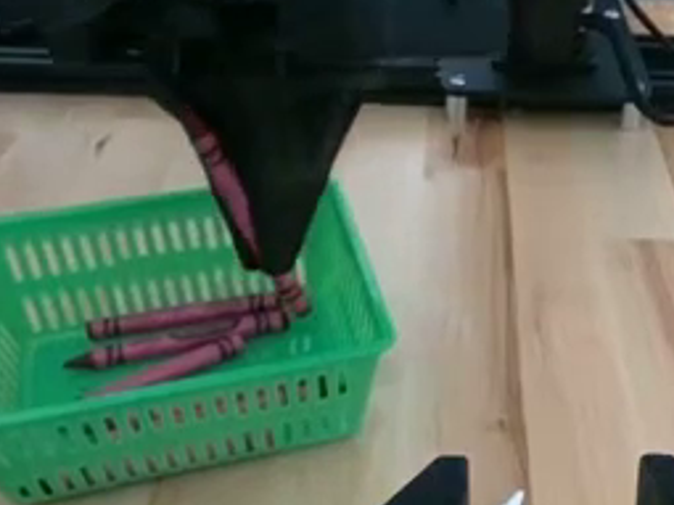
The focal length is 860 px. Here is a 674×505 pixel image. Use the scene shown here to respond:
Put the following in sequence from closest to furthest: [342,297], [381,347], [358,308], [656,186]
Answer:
[381,347]
[358,308]
[342,297]
[656,186]

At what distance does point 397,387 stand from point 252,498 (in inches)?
2.99

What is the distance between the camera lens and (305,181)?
0.310 metres

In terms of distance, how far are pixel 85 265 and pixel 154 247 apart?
0.028 m

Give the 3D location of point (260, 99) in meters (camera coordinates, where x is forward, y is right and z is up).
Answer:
(0.289, -0.023, 0.048)

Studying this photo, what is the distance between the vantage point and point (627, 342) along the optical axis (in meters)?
0.361

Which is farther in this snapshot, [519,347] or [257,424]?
[519,347]

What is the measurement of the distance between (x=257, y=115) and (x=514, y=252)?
17.4 centimetres

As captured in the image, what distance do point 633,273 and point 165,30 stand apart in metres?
0.235

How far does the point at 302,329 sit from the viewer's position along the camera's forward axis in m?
0.380

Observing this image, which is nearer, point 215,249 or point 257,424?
point 257,424

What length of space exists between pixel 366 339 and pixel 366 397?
24mm

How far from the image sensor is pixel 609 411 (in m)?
0.331

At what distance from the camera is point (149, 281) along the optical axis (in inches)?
15.00

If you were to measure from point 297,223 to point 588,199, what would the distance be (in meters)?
0.201

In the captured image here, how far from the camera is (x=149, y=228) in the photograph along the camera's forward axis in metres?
0.370

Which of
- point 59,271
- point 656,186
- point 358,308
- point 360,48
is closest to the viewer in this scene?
point 360,48

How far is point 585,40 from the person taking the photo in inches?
20.56

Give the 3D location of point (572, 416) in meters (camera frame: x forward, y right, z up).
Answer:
(0.330, 0.094, -0.065)

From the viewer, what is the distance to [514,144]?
0.500 m

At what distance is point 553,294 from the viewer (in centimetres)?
39.1

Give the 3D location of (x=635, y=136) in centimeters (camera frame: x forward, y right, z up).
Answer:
(50.2, 17.9, 7.1)

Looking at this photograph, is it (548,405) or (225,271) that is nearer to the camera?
(548,405)
